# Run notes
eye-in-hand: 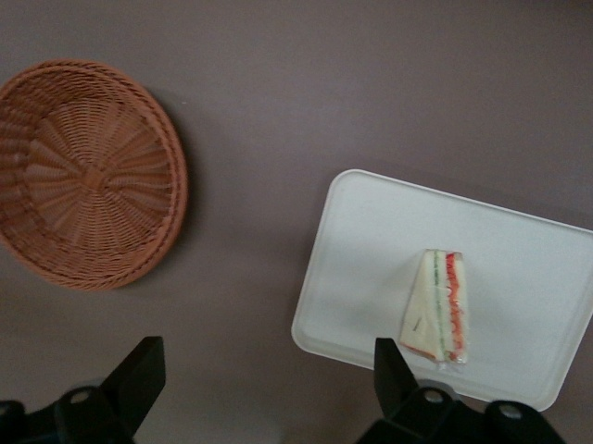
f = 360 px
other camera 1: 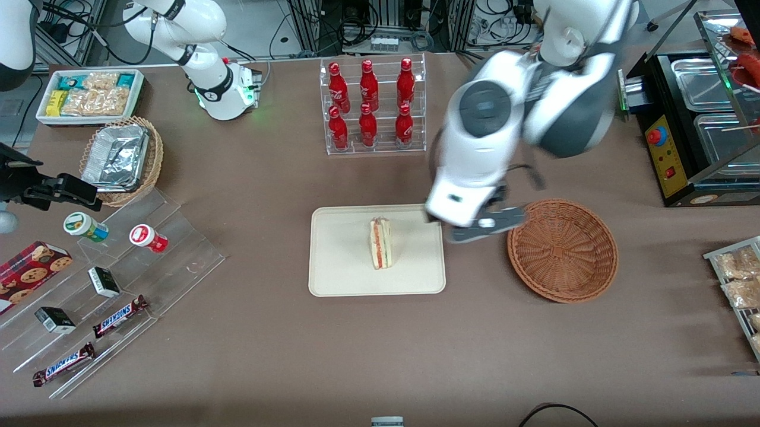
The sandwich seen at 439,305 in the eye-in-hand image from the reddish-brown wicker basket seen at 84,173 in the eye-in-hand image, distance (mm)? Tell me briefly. About 503 mm apart.
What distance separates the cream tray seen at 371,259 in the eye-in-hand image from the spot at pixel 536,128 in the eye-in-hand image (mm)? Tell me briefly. Roughly 264 mm.
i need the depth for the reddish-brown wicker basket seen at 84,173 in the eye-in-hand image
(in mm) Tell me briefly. Its depth is about 497 mm.
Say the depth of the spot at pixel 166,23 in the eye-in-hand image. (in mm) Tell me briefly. Its depth is about 467 mm.
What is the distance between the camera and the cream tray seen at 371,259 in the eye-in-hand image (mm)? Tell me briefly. It's 491 mm away.
